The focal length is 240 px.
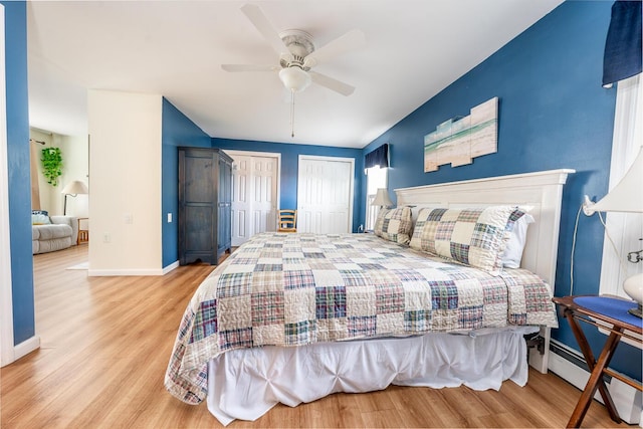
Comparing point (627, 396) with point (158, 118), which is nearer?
point (627, 396)

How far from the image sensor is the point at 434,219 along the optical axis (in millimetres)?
2031

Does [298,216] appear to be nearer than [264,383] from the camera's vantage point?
No

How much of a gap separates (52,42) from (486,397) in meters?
4.18

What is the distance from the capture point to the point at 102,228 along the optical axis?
3203mm

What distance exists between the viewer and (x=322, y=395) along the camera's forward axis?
132cm

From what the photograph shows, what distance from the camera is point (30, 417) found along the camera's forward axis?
3.82 ft

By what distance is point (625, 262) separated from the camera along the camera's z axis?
1.25 meters

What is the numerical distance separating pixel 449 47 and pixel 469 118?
642mm

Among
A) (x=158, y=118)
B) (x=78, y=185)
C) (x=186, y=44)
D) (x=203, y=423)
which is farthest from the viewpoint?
(x=78, y=185)

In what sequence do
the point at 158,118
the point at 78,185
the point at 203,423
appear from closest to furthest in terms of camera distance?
the point at 203,423 → the point at 158,118 → the point at 78,185

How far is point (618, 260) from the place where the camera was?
1271 millimetres

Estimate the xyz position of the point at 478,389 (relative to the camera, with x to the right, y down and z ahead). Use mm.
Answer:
(918, 1021, 1427)

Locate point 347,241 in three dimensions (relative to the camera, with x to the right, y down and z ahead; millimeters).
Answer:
(268, 284, 2559)

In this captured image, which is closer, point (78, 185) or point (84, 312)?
point (84, 312)

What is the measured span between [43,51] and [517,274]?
4.26 metres

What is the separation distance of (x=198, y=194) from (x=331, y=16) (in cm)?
312

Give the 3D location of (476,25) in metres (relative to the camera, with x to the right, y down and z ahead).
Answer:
(1.13, -1.37, 1.77)

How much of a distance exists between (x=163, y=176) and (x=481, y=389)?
12.9 ft

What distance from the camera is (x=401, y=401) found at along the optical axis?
133cm

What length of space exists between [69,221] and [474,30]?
7321 millimetres

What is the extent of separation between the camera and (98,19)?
5.97 feet

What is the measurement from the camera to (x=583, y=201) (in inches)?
55.9
